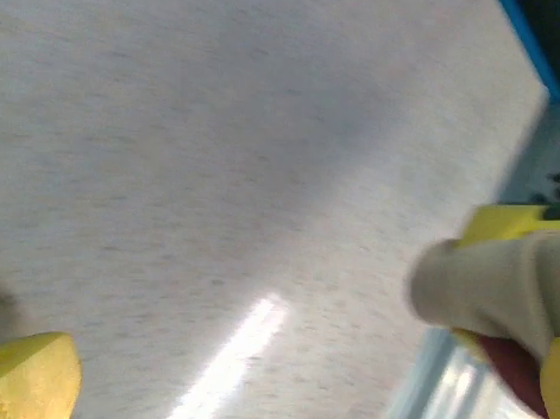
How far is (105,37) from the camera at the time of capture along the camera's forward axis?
0.963ft

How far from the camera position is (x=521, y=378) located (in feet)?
0.518

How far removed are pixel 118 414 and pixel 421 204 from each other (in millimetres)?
315

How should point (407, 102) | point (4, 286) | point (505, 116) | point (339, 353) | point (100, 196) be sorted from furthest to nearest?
1. point (505, 116)
2. point (407, 102)
3. point (339, 353)
4. point (100, 196)
5. point (4, 286)

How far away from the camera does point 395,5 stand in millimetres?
465

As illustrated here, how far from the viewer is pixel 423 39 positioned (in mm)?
486

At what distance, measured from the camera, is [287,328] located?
34.5 cm

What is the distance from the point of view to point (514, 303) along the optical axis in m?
0.152

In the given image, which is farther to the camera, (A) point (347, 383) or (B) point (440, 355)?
(B) point (440, 355)

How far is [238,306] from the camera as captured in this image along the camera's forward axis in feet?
1.064

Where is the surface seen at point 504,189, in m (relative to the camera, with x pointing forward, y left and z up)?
(0.539, -0.269, 0.024)

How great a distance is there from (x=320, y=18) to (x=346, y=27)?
1.22 inches

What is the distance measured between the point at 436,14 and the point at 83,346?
1.562ft

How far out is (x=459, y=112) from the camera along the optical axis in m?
0.506

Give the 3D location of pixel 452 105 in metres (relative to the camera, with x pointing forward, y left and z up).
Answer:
(0.499, -0.191, 0.116)

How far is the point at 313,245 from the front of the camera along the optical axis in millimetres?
368

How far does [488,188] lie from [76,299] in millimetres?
439

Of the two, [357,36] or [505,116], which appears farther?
[505,116]

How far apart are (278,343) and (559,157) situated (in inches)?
20.43

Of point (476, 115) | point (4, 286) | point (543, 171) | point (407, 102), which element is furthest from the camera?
point (543, 171)

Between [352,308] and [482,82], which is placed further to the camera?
[482,82]

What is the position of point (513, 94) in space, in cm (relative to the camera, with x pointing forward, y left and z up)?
(58.0, -30.3, 15.0)

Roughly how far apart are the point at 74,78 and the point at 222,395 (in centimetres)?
22.2
